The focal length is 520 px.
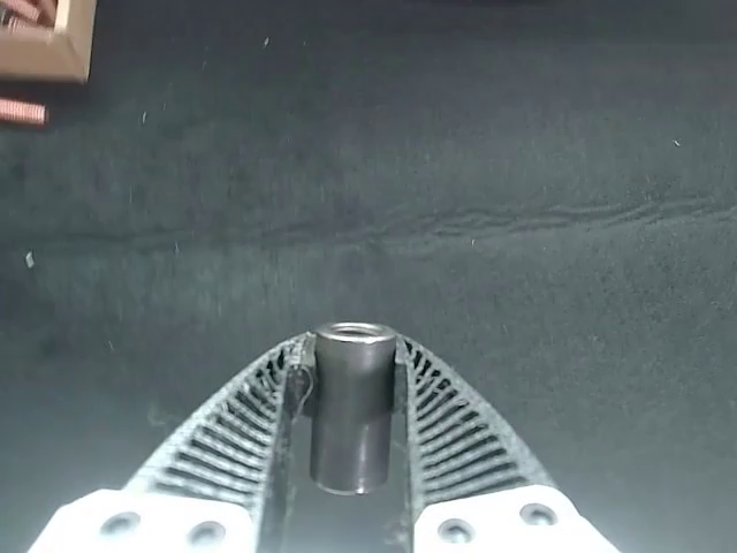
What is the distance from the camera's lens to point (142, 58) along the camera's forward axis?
322 mm

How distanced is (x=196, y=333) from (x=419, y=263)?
0.135 meters

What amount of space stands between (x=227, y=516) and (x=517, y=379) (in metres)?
0.257

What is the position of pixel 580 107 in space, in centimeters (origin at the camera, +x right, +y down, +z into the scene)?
(14.3, -12.1, 37.4)

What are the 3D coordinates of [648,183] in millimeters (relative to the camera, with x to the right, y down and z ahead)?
(188, -65, 367)

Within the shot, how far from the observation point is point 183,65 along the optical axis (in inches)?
12.82

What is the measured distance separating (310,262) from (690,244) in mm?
260

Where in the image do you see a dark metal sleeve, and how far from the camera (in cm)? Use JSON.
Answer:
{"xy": [351, 425], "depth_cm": 12.1}

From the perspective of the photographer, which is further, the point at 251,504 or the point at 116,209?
the point at 116,209

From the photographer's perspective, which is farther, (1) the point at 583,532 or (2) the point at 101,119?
(2) the point at 101,119

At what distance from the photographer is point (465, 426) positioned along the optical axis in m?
0.099

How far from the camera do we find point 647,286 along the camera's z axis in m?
0.343

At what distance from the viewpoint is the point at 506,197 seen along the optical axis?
0.342 meters

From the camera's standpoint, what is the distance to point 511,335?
0.315 meters

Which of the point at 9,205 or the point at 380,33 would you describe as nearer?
the point at 9,205

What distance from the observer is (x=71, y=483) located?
0.821ft

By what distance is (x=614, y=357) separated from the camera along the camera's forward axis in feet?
1.062

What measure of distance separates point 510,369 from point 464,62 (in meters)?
0.214
